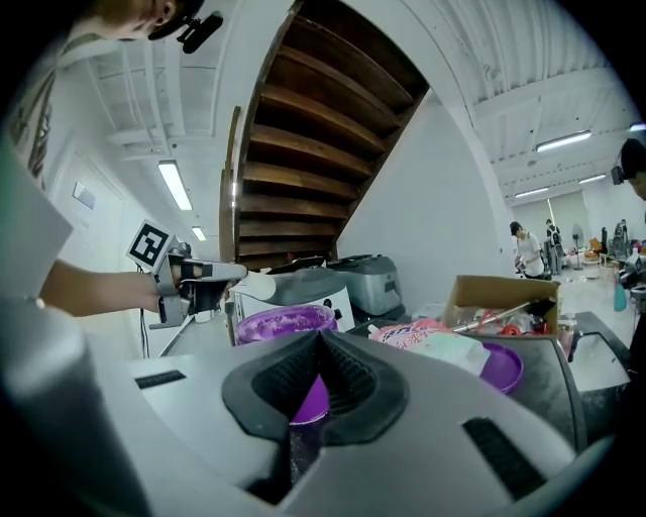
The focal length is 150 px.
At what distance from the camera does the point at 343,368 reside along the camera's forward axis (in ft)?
0.260

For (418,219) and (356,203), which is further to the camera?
(356,203)

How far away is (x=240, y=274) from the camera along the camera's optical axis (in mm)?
243

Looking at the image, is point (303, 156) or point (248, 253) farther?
point (248, 253)

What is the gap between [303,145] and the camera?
3.195ft

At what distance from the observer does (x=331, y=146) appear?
44.32 inches

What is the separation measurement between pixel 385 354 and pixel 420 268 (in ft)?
4.447

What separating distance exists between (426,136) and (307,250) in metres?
1.760

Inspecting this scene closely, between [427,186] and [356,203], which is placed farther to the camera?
[356,203]

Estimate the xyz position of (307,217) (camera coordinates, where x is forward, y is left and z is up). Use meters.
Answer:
(1.580, 0.178, 0.421)

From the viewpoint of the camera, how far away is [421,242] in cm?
114.4

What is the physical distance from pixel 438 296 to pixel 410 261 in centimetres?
38.4

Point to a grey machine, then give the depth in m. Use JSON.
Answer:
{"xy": [368, 282], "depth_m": 1.058}

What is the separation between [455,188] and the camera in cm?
88.0

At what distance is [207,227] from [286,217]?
3.574 meters

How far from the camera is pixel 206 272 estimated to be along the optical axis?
0.656 feet

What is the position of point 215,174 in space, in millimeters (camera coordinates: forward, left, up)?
(1800, 1602, 1226)

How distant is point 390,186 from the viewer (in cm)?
130.1
